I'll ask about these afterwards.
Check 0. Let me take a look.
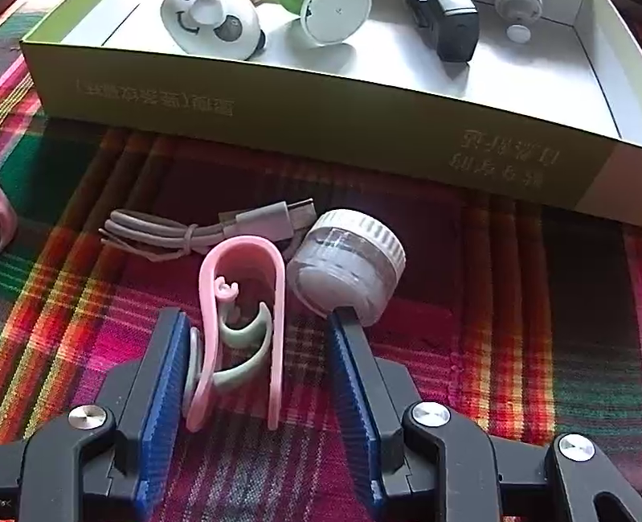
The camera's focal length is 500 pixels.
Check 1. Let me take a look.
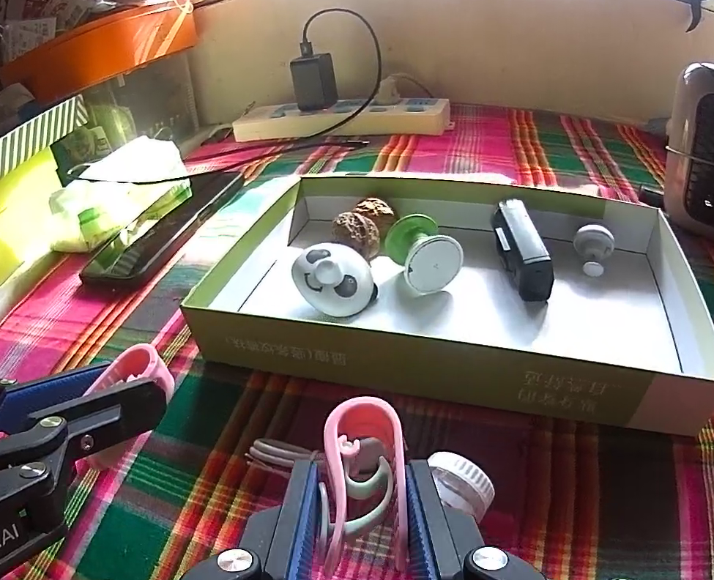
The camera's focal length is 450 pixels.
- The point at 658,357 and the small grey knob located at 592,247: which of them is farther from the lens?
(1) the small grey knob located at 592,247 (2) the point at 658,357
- (1) the small grey knob located at 592,247
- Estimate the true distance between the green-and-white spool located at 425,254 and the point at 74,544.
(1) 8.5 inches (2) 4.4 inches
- (1) 8.5 inches
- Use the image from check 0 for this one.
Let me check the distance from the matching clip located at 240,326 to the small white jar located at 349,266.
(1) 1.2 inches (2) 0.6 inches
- (1) 1.2 inches
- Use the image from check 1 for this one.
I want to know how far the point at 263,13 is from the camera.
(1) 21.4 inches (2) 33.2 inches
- (1) 21.4 inches
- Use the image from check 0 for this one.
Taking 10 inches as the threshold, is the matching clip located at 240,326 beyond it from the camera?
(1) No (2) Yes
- (1) No
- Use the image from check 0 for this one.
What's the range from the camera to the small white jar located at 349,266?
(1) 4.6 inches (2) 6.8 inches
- (1) 4.6 inches
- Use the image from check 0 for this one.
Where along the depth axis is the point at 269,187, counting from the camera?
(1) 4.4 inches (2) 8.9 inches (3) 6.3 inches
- (3) 6.3 inches
